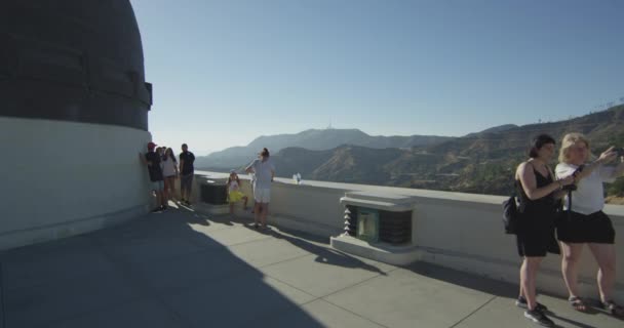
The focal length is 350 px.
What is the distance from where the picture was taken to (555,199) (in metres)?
3.36

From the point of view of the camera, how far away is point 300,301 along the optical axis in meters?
3.77

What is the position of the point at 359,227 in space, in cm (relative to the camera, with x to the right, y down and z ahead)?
(74, 97, 545)

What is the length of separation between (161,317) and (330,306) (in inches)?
65.7

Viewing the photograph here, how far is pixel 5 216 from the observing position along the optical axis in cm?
593

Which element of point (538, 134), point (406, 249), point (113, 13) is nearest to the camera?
point (538, 134)

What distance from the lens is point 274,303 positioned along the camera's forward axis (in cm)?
371

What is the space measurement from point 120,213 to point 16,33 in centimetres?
390

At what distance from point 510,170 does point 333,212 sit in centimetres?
6783

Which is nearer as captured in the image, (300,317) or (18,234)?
(300,317)

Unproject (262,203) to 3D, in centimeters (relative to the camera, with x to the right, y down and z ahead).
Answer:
(-100, 79, 707)

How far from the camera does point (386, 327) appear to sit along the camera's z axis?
3232mm

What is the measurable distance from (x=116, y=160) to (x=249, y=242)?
13.2ft

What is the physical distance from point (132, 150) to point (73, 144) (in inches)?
70.1

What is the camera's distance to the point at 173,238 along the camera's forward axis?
6543 mm

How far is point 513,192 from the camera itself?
11.4 ft

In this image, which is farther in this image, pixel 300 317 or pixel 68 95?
pixel 68 95

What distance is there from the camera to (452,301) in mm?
3750

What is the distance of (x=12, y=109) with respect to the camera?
19.5 ft

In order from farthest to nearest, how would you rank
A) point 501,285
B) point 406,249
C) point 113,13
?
1. point 113,13
2. point 406,249
3. point 501,285

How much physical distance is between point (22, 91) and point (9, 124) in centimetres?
60

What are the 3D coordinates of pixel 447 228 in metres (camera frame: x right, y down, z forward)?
(1.84, 0.87, 4.77)
